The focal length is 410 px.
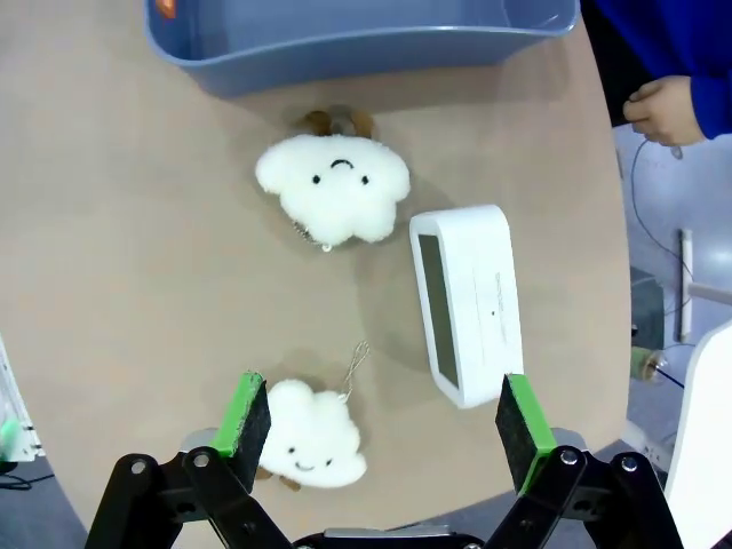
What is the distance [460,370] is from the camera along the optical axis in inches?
10.37

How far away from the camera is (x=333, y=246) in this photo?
0.30m

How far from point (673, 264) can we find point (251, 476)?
5.949 feet

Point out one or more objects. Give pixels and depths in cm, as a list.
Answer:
- clock (469, 302): 25.5 cm

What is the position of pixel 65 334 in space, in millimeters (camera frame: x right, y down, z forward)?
(-249, 43, 277)

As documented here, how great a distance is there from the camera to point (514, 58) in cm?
30.7

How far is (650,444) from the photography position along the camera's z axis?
626mm

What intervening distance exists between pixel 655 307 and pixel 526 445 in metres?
1.14

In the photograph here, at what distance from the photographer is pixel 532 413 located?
0.357ft

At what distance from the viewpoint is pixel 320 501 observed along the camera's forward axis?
1.090ft

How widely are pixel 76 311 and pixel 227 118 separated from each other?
196 mm

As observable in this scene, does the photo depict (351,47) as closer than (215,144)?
Yes

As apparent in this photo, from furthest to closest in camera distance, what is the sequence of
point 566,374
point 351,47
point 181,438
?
point 566,374 → point 181,438 → point 351,47

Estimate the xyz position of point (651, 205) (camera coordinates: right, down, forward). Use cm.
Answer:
(109.0, -29.5, 130.7)

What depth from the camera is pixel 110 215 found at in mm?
273

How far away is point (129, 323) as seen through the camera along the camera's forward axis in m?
0.29

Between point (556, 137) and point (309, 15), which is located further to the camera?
point (556, 137)

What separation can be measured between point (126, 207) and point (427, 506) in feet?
1.21
